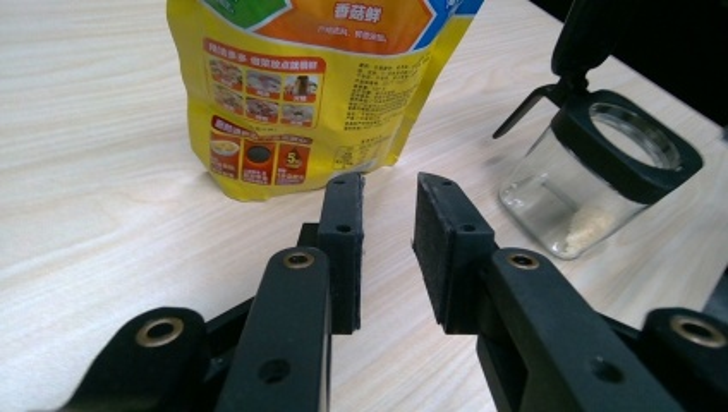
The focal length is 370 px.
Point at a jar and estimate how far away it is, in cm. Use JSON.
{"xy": [608, 160], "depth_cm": 20.1}
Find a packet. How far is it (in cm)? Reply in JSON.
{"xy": [309, 72], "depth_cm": 16.1}
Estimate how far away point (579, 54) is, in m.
0.219
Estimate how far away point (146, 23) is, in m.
0.297
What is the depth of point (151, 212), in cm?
19.8
